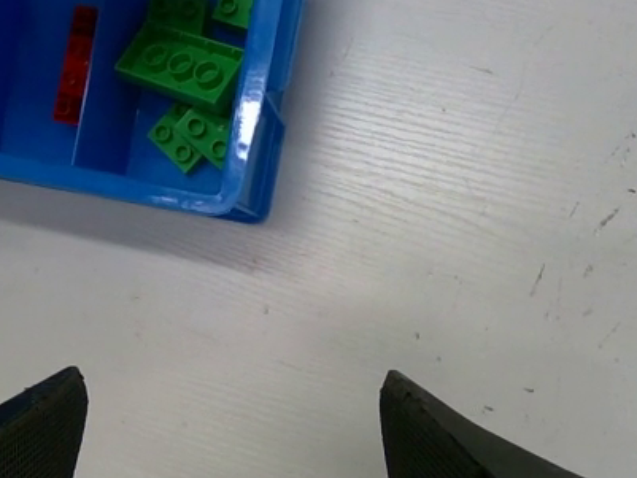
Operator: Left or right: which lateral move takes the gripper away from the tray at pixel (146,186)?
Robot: Right
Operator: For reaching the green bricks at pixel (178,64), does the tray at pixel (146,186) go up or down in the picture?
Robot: Up
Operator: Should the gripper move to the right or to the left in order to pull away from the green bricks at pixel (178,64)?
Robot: Right
